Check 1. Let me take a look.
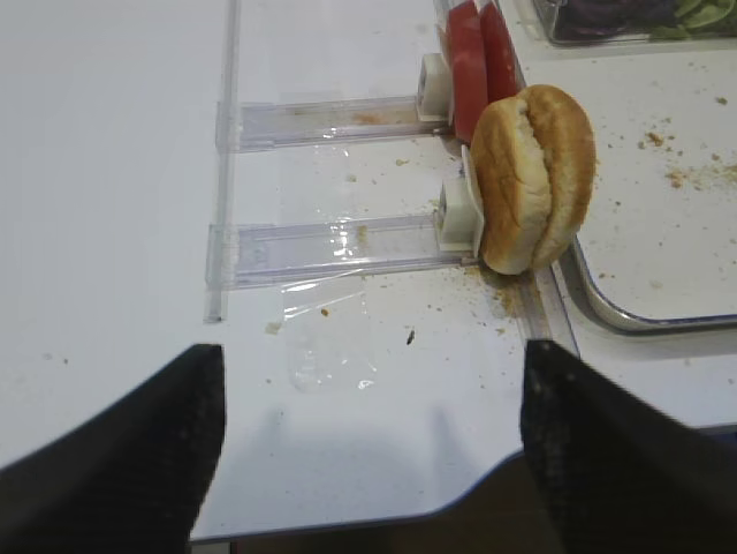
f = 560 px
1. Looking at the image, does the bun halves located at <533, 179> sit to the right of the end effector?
Yes
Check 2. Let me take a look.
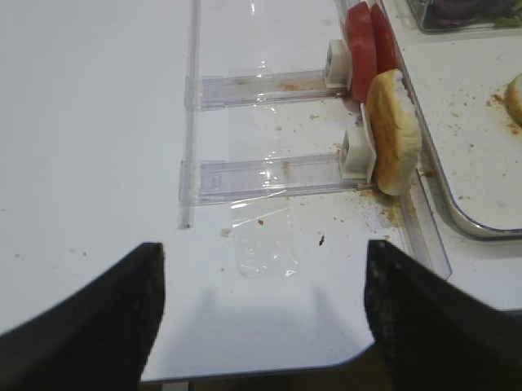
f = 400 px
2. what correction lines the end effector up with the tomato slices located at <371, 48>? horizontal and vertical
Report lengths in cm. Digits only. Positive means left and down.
(-8.7, -4.9)
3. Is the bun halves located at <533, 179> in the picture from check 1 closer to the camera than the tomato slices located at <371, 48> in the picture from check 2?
Yes
